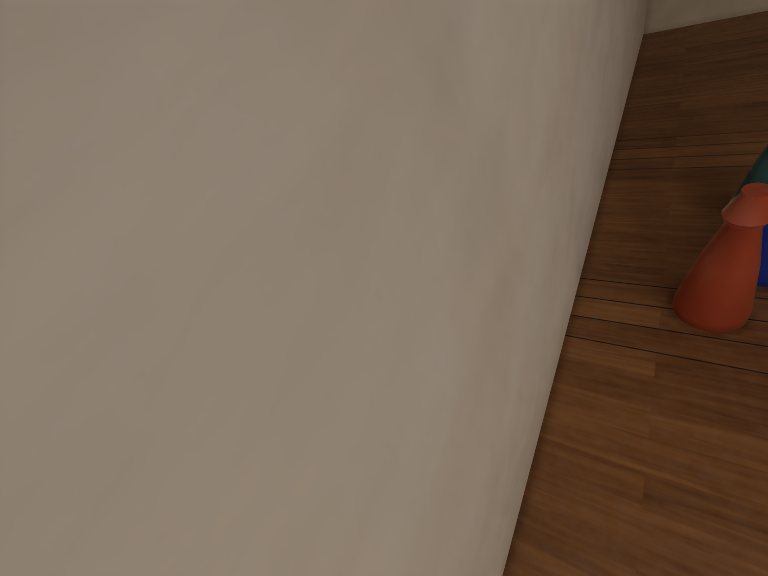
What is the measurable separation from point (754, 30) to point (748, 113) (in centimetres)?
146.4

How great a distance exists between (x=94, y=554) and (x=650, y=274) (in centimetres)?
224.6

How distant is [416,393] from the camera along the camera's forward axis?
48.8 centimetres

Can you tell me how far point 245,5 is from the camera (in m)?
0.219

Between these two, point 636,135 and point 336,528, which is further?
point 636,135

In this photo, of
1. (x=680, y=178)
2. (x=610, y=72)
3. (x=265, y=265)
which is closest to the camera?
(x=265, y=265)

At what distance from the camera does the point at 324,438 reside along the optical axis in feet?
1.111

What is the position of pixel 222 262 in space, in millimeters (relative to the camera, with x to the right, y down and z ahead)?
(-100, -16, 229)

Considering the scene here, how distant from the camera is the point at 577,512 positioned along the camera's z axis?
1.301 metres

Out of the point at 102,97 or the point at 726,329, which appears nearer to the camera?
the point at 102,97

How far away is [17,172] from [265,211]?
4.80 inches

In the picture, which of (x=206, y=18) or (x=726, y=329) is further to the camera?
(x=726, y=329)

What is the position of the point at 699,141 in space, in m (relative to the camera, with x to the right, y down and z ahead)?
(2.064, -0.959, 2.423)

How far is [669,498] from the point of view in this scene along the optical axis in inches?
49.12

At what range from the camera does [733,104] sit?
2.572m

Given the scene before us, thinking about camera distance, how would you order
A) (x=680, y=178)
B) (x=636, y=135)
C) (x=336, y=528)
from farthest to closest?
(x=636, y=135) → (x=680, y=178) → (x=336, y=528)

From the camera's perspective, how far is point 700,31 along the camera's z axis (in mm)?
3467

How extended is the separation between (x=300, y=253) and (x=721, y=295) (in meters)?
1.823

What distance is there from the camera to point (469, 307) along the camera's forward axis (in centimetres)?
61.2

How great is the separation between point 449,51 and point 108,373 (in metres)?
0.458

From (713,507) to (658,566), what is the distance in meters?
0.269

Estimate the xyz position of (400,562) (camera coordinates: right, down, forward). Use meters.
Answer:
(0.023, 0.387, 0.522)

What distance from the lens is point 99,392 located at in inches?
7.23
